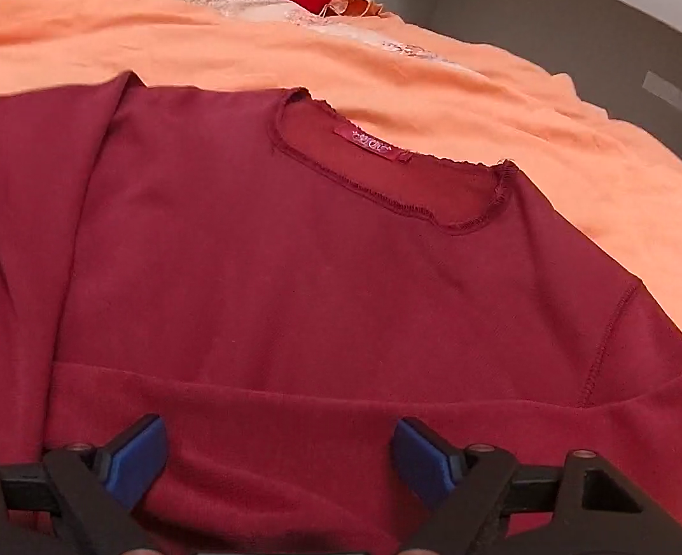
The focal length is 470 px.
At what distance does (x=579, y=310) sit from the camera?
0.226 m

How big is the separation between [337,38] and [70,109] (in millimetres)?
359

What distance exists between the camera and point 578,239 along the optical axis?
0.261 m

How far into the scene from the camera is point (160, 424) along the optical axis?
0.408 ft

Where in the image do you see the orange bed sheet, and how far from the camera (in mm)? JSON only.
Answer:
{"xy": [499, 85], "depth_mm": 477}

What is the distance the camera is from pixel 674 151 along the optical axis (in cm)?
161.3

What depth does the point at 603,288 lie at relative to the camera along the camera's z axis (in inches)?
9.27

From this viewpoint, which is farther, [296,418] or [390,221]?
[390,221]

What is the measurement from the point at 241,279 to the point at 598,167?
0.364m

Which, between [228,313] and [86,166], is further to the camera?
[86,166]

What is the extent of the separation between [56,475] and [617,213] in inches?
15.36

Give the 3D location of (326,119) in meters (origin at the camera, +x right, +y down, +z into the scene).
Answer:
(-0.009, -0.116, 0.335)

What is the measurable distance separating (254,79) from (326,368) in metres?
0.331

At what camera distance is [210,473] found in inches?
5.30

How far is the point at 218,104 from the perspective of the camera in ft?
1.119

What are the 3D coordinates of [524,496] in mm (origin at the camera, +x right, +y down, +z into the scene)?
(39, 43, 84)

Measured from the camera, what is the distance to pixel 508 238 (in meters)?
0.271

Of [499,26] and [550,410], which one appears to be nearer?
[550,410]
